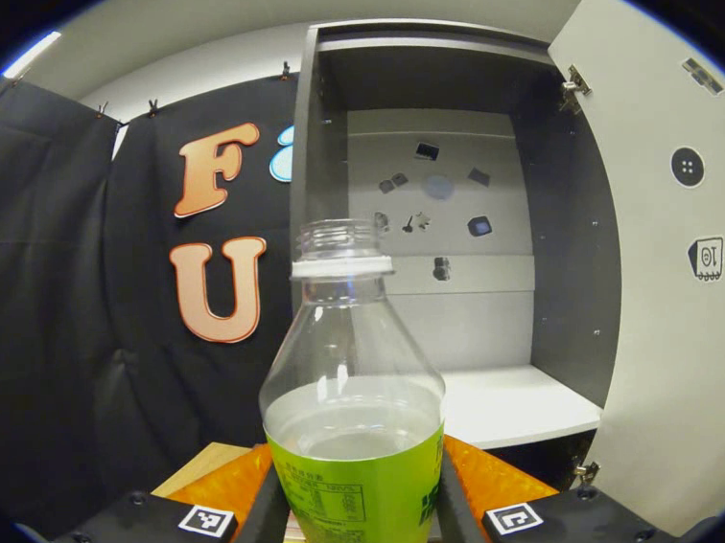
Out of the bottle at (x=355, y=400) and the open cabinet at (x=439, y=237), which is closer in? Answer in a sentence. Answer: In this photo, of the bottle at (x=355, y=400) and the open cabinet at (x=439, y=237), the one closer to the camera is the bottle.
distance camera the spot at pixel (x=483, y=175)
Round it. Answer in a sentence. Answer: The camera is separated from the spot at pixel (x=483, y=175) by 57 centimeters.
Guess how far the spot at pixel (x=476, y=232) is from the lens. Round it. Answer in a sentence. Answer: As far as I can tell, the spot at pixel (x=476, y=232) is 56 centimeters from the camera.
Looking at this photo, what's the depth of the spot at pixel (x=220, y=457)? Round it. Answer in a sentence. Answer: From where the picture was taken, the spot at pixel (x=220, y=457) is about 64 centimeters away.
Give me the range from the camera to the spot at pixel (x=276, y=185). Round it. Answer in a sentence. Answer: From the lens, the spot at pixel (x=276, y=185) is about 75 centimeters away.
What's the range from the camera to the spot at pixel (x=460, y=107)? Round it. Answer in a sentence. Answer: The range from the camera to the spot at pixel (x=460, y=107) is 56 centimeters.
